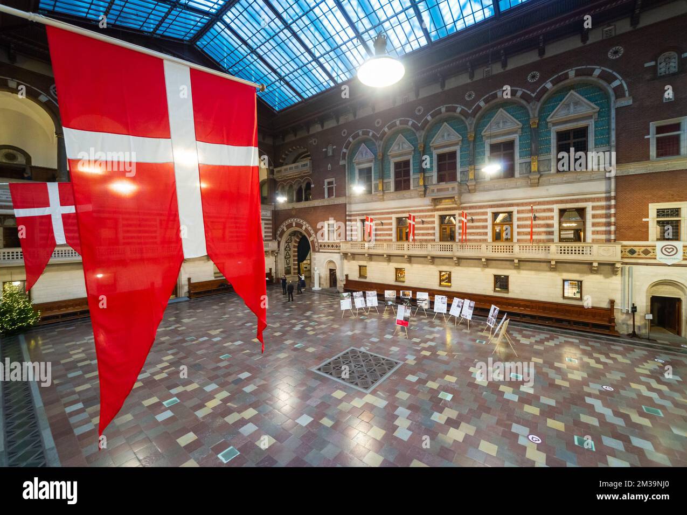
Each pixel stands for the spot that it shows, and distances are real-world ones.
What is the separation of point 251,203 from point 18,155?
27.0 metres

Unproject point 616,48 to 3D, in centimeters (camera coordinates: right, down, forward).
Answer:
(1446, -1110, 1453)

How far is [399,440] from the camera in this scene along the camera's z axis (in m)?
6.69

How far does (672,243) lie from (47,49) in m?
38.3

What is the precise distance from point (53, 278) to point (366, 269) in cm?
2108

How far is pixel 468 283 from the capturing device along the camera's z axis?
1831 centimetres

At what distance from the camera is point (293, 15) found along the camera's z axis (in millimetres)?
19594

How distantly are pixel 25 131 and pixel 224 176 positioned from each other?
27.3m

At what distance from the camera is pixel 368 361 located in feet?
35.6

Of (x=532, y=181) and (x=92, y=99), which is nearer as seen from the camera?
(x=92, y=99)

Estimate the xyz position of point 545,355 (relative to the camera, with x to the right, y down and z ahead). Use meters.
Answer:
(8.36, 4.06, 11.37)

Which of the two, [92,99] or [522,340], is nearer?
[92,99]

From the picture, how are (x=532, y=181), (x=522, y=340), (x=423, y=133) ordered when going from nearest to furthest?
1. (x=522, y=340)
2. (x=532, y=181)
3. (x=423, y=133)

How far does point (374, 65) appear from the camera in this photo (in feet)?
21.2

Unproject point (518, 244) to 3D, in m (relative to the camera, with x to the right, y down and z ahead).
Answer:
(10.35, -0.75, 16.29)

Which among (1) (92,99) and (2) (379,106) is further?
(2) (379,106)

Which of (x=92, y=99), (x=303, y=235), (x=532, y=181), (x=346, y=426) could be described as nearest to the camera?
(x=92, y=99)

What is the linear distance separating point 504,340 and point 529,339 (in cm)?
121

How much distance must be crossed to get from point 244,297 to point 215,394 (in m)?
6.60

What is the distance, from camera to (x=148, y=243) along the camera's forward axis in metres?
3.36

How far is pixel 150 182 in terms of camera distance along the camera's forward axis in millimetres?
3474

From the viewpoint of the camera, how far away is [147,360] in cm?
1092

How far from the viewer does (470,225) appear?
19.0m
